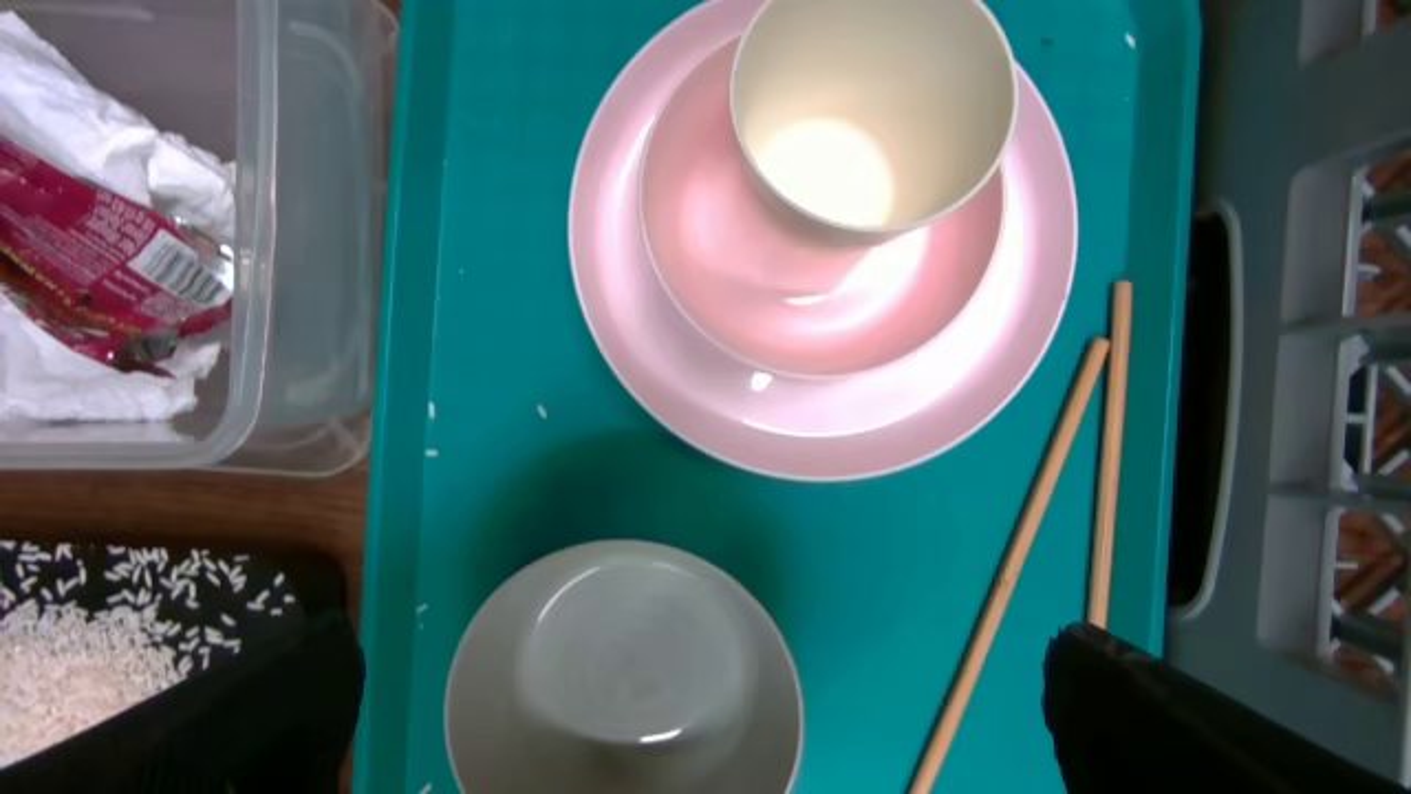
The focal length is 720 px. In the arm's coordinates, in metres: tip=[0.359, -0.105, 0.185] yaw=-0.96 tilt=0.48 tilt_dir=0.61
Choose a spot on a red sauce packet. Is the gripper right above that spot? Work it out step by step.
Red sauce packet: pixel (115, 276)
Spot straight below the gripper: (703, 498)
Offset right in the picture ≈ -0.202 m
Offset up in the picture ≈ 0.077 m
Picture right, in the arm's axes = (cos(yaw), sin(yaw)) = (cos(-0.96), sin(-0.96)) = (0.574, -0.819)
Picture up, in the arm's axes = (-sin(yaw), cos(yaw)) = (0.819, 0.574)
Move = offset right × picture right + offset up × picture up = -0.202 × (0.574, -0.819) + 0.077 × (0.819, 0.574) = (-0.053, 0.210) m
Target = tip + move = (0.359, -0.105) + (-0.053, 0.210) = (0.306, 0.105) m
Distance to move = √((-0.053)² + 0.210²) = 0.217 m
Lined up (within 0.02 m)? 0.217 ≥ 0.02, so no
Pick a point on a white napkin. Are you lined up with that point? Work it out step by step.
White napkin: pixel (95, 140)
Spot straight below the gripper: (703, 498)
Offset right in the picture ≈ -0.215 m
Offset up in the picture ≈ 0.125 m
Picture right, in the arm's axes = (cos(yaw), sin(yaw)) = (cos(-0.96), sin(-0.96)) = (0.574, -0.819)
Picture up, in the arm's axes = (-sin(yaw), cos(yaw)) = (0.819, 0.574)
Move = offset right × picture right + offset up × picture up = -0.215 × (0.574, -0.819) + 0.125 × (0.819, 0.574) = (-0.021, 0.248) m
Target = tip + move = (0.359, -0.105) + (-0.021, 0.248) = (0.338, 0.143) m
Distance to move = √((-0.021)² + 0.248²) = 0.249 m
Lined up (within 0.02 m)? 0.249 ≥ 0.02, so no
